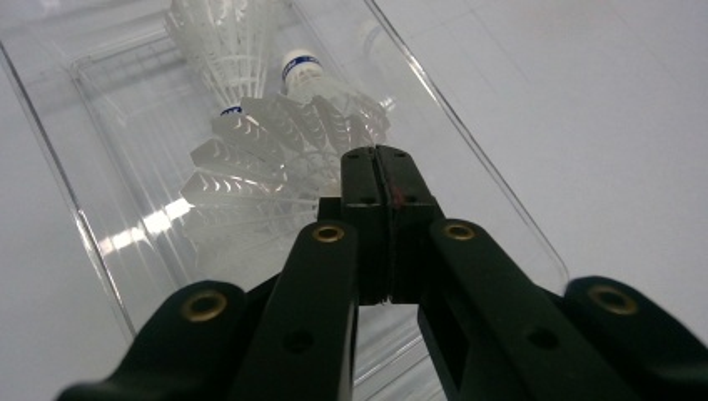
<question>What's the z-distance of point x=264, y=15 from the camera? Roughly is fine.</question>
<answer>Looks like 20 cm.</answer>
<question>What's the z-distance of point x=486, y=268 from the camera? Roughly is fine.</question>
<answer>Looks like 7 cm.</answer>
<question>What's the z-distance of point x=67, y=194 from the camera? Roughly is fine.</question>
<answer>Looks like 20 cm.</answer>
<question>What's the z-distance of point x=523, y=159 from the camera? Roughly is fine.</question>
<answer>Looks like 25 cm.</answer>
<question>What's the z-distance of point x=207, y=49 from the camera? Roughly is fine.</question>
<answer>Looks like 19 cm.</answer>
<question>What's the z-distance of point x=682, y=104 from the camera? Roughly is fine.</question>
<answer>Looks like 29 cm.</answer>
